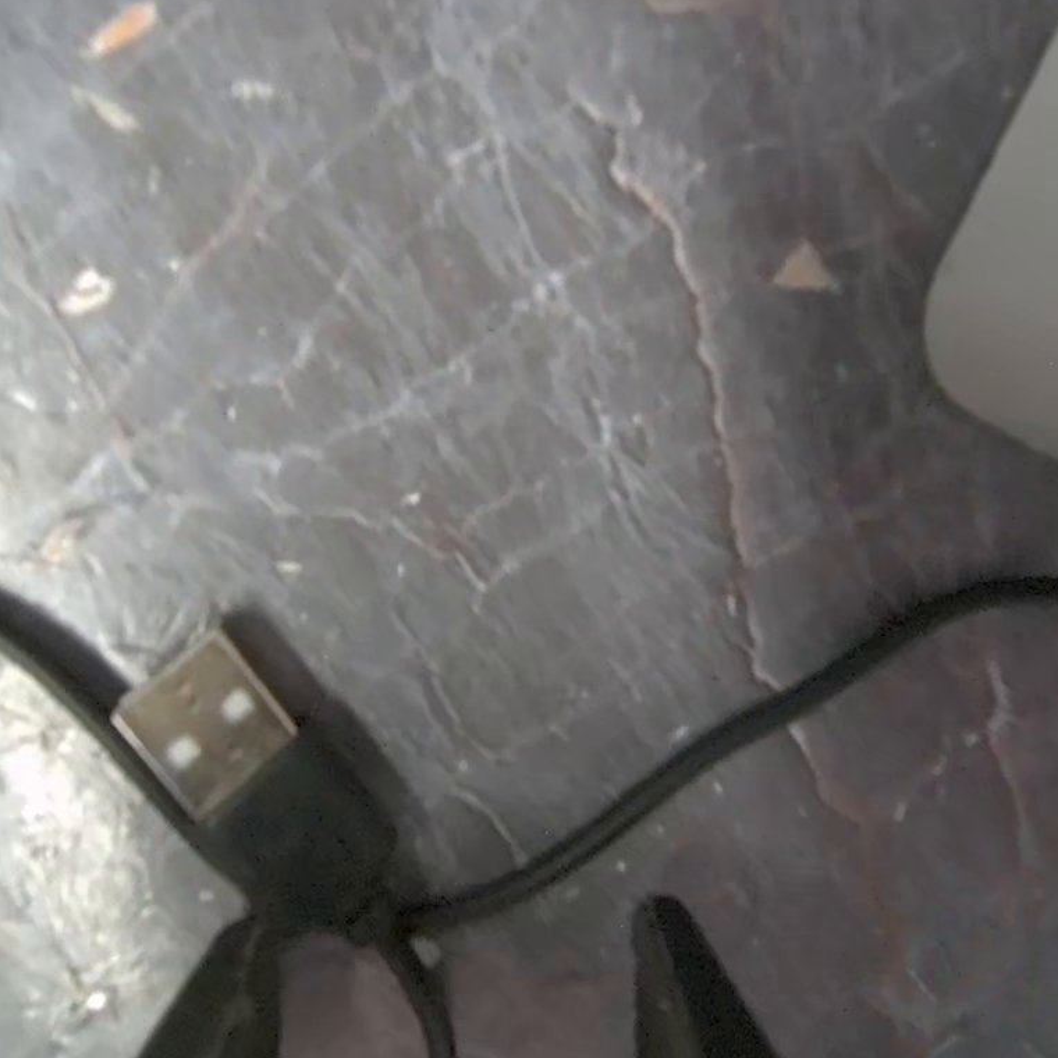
Query: What does the loose USB plug measure across? (Unit: millimetres)
Result: Best guess: 15mm.
Query: Give me the longest visible dimension of the loose USB plug. (Unit: millimetres)
Result: I'd guess 32mm.
Query: How far off is the loose USB plug from whoever took this picture? (Unit: millimetres)
Result: That's 93mm.
